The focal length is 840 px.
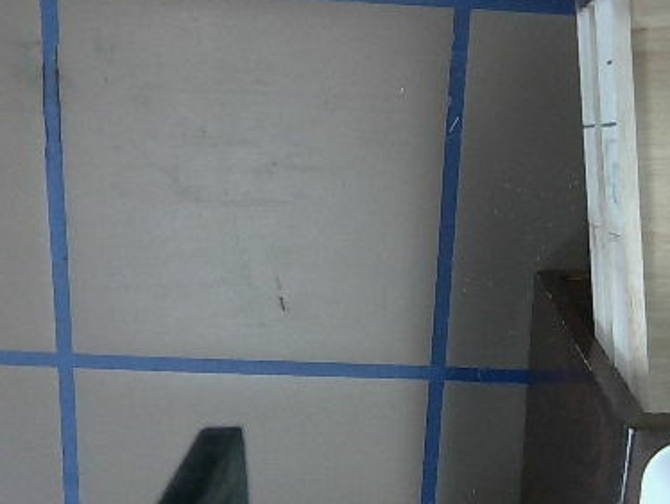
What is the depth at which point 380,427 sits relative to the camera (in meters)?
0.559

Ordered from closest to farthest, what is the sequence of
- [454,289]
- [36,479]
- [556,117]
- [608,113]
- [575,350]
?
[608,113] → [575,350] → [556,117] → [454,289] → [36,479]

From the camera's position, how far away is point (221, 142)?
51.6 centimetres

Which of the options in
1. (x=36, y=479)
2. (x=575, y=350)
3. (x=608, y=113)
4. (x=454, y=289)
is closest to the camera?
(x=608, y=113)

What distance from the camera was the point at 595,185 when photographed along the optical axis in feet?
1.283

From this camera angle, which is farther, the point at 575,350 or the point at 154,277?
the point at 154,277

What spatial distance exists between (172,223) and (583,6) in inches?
11.01

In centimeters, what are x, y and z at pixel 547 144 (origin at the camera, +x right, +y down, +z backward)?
(13.0, -6.6, -50.1)

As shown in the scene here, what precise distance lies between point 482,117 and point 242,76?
145mm

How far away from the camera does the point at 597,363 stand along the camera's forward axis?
38.3cm

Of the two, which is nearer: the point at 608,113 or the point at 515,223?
the point at 608,113

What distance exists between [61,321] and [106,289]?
0.037 m

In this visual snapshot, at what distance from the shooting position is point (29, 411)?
572 mm

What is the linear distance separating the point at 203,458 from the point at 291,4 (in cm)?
39.8

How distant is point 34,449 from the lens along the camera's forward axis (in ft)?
1.900

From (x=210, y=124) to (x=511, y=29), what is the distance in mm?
189

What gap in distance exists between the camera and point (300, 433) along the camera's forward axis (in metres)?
0.563

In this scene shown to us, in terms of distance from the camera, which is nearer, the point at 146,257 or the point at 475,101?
the point at 475,101

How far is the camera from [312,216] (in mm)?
524

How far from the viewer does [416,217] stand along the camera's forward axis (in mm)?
519

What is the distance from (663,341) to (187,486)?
0.327 meters

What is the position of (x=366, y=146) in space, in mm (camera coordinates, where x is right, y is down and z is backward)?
(19, -64, -510)

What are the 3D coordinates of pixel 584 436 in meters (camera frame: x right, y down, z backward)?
(0.117, 0.087, -0.384)
